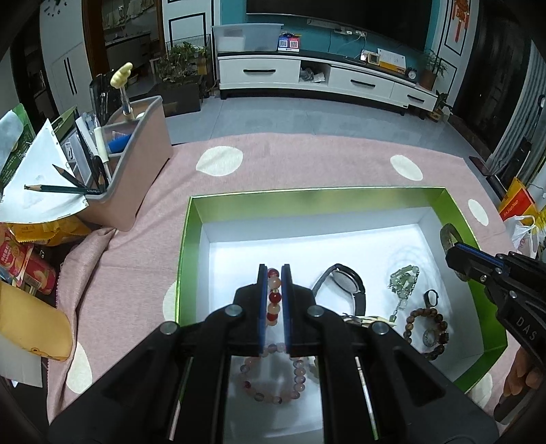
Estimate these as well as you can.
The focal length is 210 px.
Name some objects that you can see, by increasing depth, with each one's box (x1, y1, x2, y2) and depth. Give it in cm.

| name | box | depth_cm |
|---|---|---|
| pink beaded bracelet | [240, 343, 306, 405] | 12.4 |
| black wristwatch | [312, 263, 366, 316] | 17.1 |
| green box | [175, 187, 507, 391] | 23.2 |
| white tv cabinet | [218, 51, 436, 114] | 130.0 |

